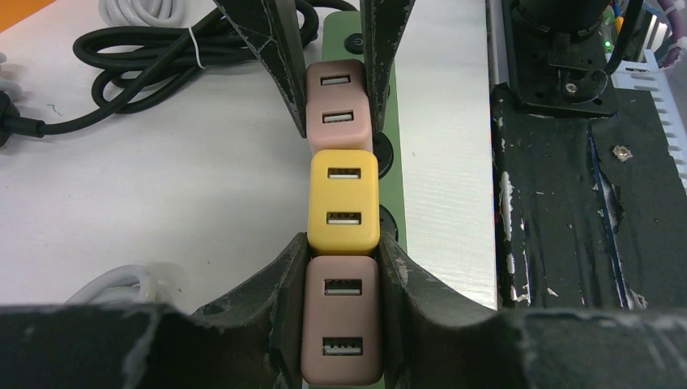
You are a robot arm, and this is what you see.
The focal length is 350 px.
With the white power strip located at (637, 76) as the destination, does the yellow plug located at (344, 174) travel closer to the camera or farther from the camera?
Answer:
farther
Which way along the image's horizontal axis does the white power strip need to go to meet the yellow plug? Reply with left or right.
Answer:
left
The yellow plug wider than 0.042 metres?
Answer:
no
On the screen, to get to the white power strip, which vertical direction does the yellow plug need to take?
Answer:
up
